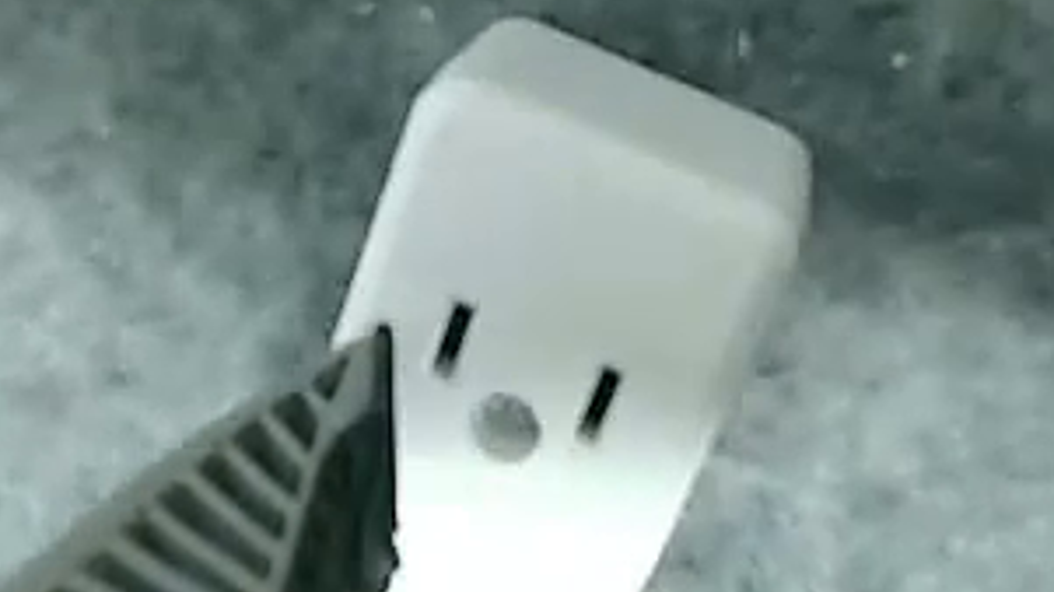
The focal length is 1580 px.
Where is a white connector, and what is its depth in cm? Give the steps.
Pixel: (586, 232)
Opposite edges: (343, 309), (701, 459)
Size in pixels = √((701 − 343)² + (459 − 309)²) = 388 px
Actual size ≈ 3.0 cm
Depth = focal length × actual size / size in pixels = 1580 × 3.0 / 388 = 12.2 cm
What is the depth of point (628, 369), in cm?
11.8
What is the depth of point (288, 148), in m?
0.143
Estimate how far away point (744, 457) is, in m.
0.144
